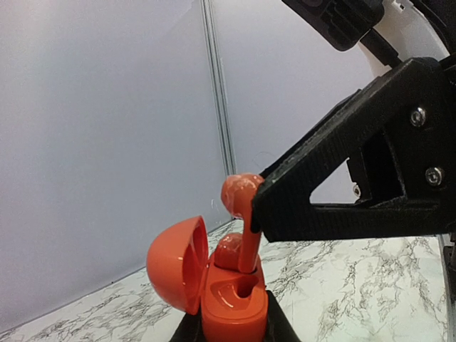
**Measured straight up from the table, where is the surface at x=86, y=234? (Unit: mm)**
142 mm

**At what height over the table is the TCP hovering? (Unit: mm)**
251 mm

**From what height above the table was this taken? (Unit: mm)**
319 mm

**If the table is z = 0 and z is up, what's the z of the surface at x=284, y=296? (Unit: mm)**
0 mm

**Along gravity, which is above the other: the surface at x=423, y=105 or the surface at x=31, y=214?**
the surface at x=423, y=105

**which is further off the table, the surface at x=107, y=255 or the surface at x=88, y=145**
the surface at x=88, y=145

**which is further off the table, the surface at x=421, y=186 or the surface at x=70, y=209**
the surface at x=421, y=186

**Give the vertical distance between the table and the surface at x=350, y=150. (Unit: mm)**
310 mm

